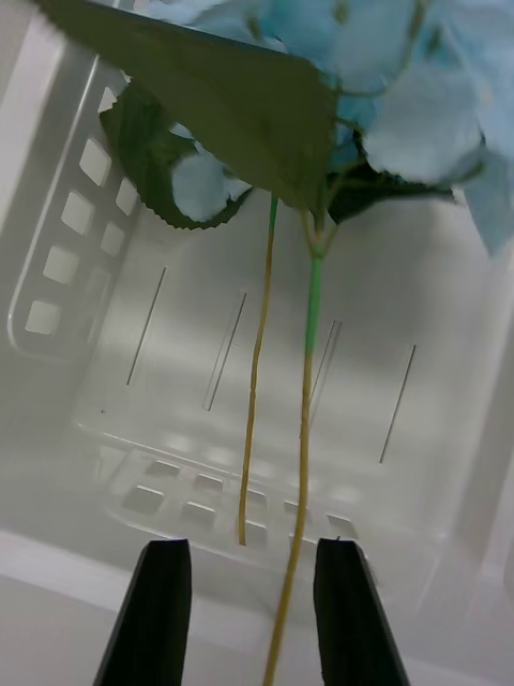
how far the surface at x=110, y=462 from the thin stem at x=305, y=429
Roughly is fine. The surface at x=110, y=462 and the thin stem at x=305, y=429 sit about 111 millimeters from each other.
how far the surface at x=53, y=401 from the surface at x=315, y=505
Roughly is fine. The surface at x=53, y=401 and the surface at x=315, y=505 sit about 156 millimeters from each other.
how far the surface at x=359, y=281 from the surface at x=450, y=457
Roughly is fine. The surface at x=359, y=281 and the surface at x=450, y=457 sit about 119 millimeters from each other.
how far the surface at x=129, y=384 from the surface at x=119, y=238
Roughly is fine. The surface at x=129, y=384 and the surface at x=119, y=238 sit about 86 millimeters from each other.
